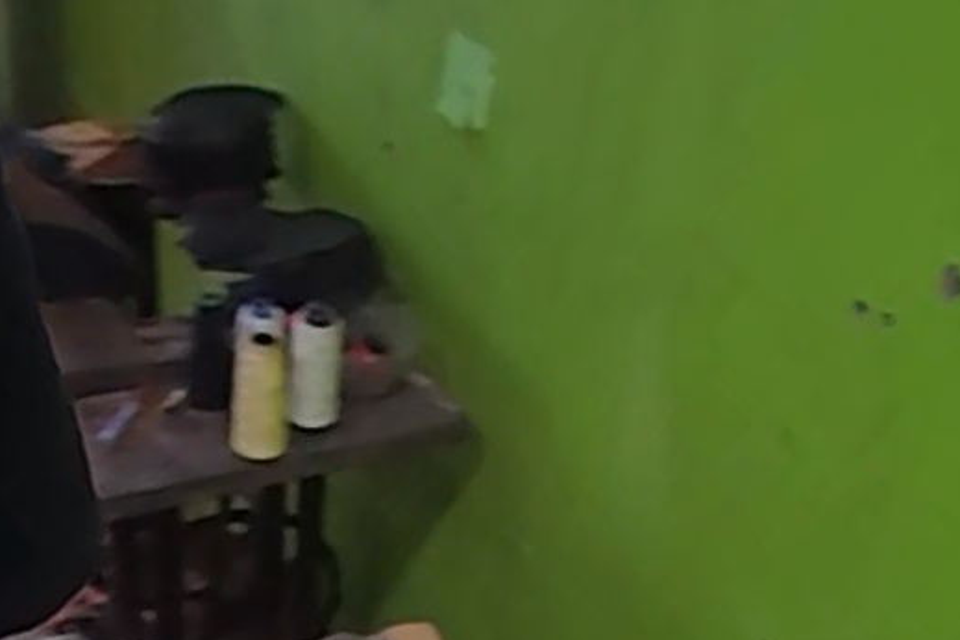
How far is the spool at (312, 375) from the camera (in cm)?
113.6
